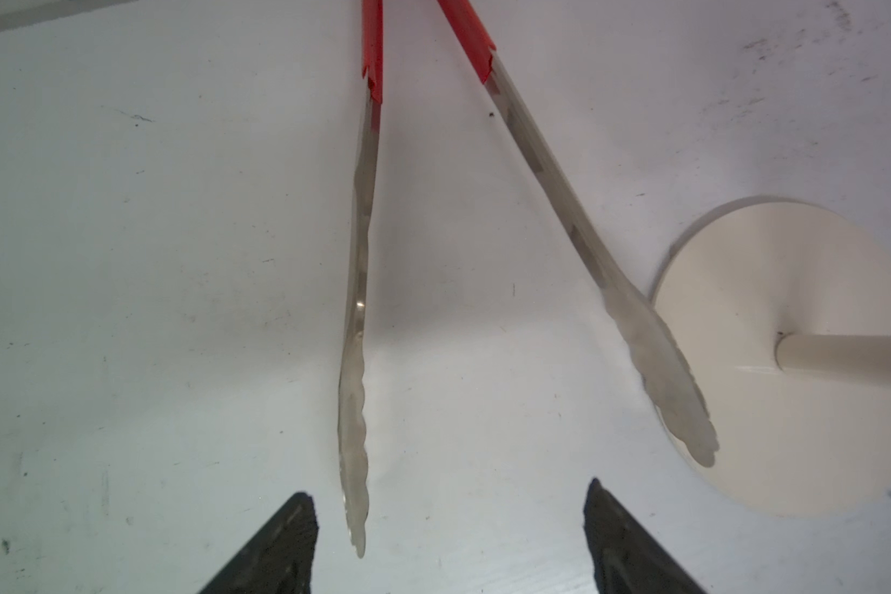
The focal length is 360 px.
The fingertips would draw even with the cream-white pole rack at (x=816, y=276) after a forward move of 101mm.
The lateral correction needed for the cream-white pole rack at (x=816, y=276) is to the right.
